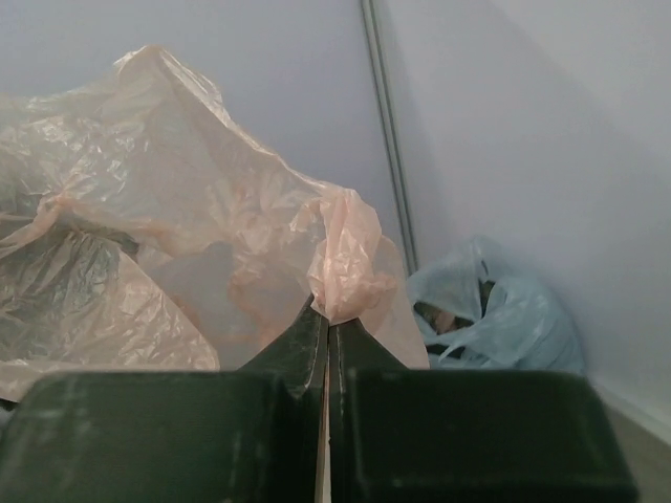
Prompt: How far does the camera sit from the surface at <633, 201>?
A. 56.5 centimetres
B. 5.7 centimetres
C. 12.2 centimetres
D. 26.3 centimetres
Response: A. 56.5 centimetres

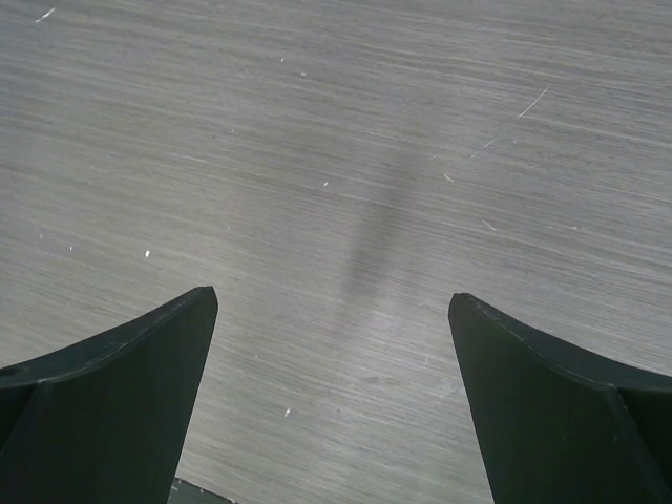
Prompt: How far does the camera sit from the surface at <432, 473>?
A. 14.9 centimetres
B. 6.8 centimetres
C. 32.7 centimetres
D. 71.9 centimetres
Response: C. 32.7 centimetres

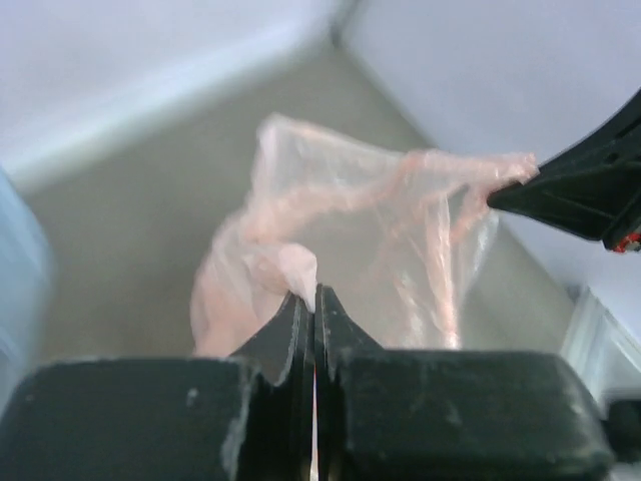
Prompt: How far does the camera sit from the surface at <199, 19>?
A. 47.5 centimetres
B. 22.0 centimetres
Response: A. 47.5 centimetres

